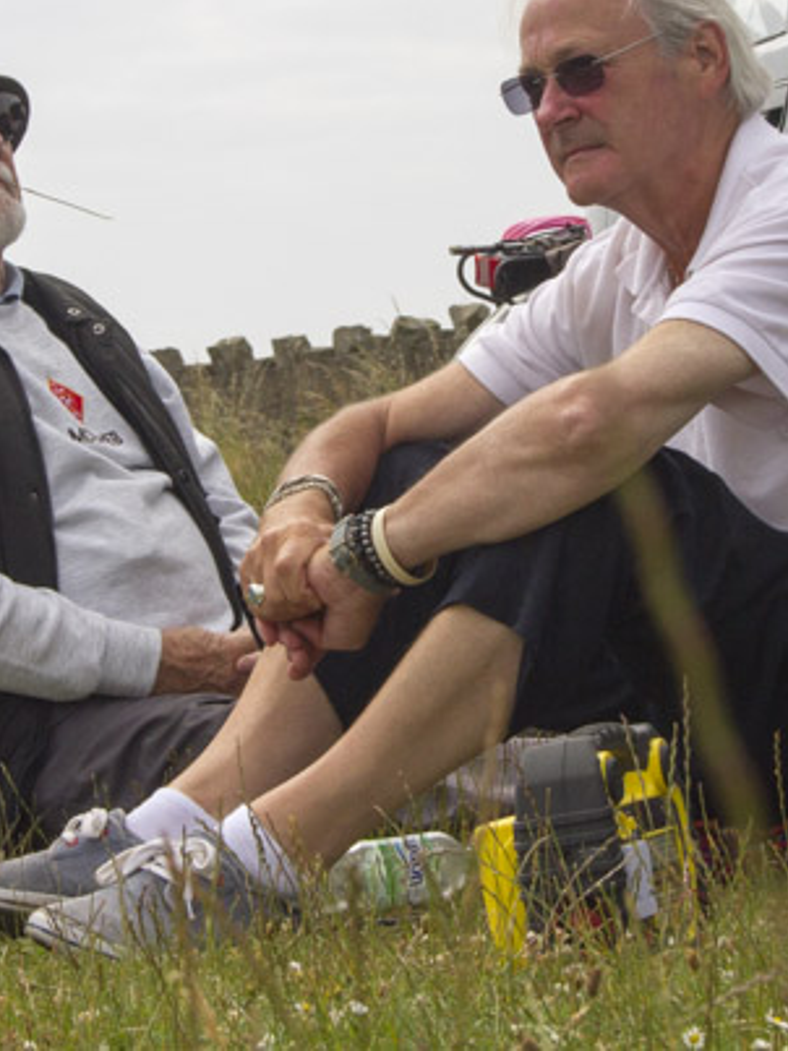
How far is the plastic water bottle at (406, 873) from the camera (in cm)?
288.9
